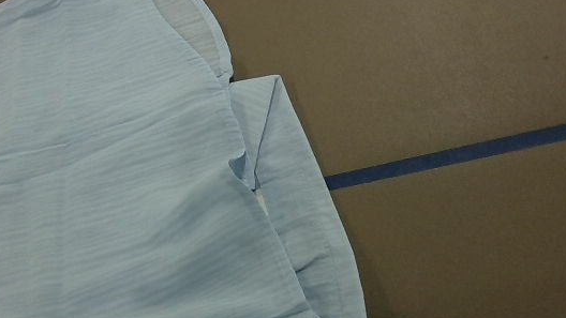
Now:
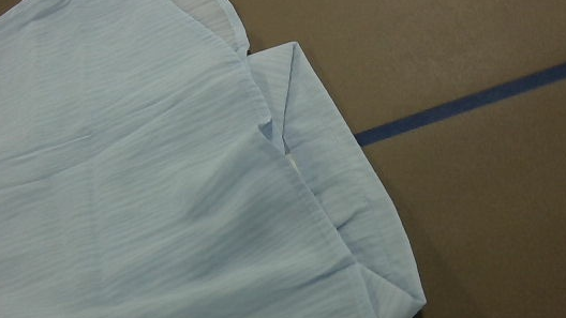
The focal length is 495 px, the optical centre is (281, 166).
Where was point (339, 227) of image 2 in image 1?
[298, 271]
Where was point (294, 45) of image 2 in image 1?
[276, 78]
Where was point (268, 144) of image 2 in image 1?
[237, 180]
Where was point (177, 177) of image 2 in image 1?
[146, 199]
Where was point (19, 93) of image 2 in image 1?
[1, 91]
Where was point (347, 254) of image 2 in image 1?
[302, 300]
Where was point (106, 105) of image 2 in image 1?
[85, 115]
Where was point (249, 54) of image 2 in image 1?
[231, 81]
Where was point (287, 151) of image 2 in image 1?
[258, 186]
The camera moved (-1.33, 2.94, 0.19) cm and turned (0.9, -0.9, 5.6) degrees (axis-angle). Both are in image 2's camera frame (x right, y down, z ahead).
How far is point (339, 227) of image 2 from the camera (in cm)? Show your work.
In image 1: (298, 271)
Lens distortion: small
With the camera's turn undone = (298, 271) rotated by (-0.9, 0.9, -5.6) degrees = (316, 277)
Shift in y = 277 − 227 = 50 px
Pixels from centre = 277 − 166 = 111 px
Depth = (focal length × move down − pixels from centre × move ahead) / shift = (495 × 2.94 − 111 × 0.19) / 50 = (1455.3 − 21.09) / 50 = 1434.21 / 50 = 28.7 cm
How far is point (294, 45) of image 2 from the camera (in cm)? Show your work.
In image 1: (276, 78)
Lens distortion: small
With the camera's turn undone = (276, 78) rotated by (-0.9, 0.9, -5.6) degrees = (276, 87)
Shift in y = 87 − 45 = 42 px
Pixels from centre = 87 − 166 = -79 px
Depth = (focal length × move down − pixels from centre × move ahead) / shift = (495 × 2.94 − (-79) × 0.19) / 42 = (1455.3 − (-15.01)) / 42 = 1470.31 / 42 = 35.0 cm
